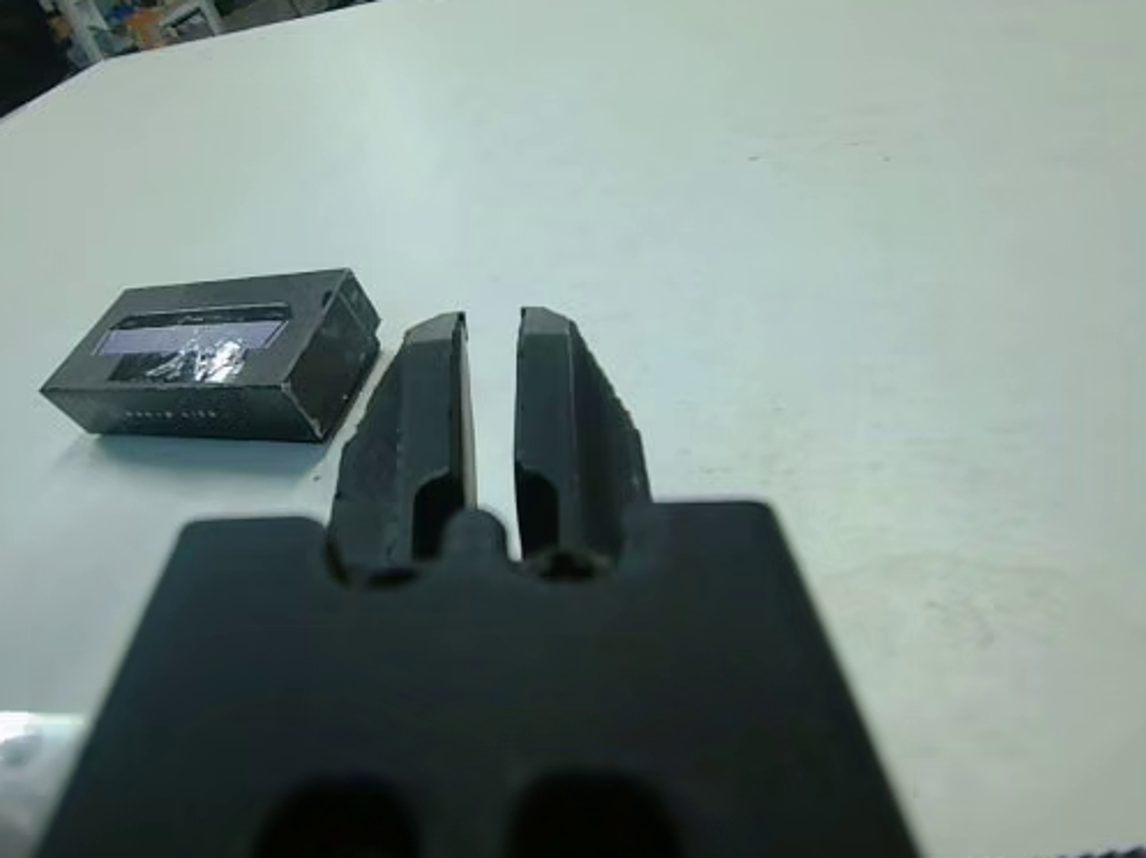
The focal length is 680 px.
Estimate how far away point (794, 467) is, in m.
0.17
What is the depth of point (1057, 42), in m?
0.29
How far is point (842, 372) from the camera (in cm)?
18.9
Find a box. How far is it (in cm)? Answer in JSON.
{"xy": [264, 358], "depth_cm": 22.1}
